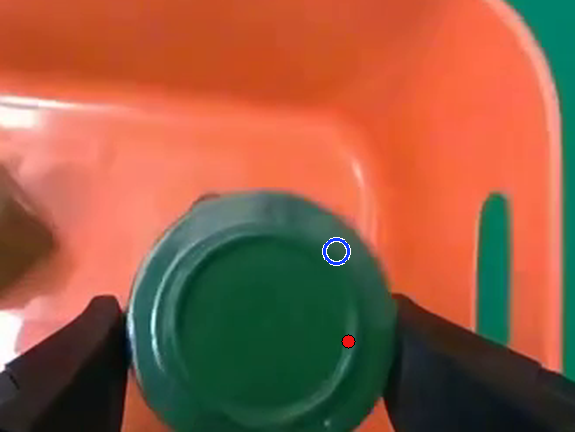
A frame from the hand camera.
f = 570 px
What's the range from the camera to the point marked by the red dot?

8.9 centimeters

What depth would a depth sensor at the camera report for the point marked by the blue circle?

9.1 centimeters

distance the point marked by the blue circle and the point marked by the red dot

1.4 centimeters

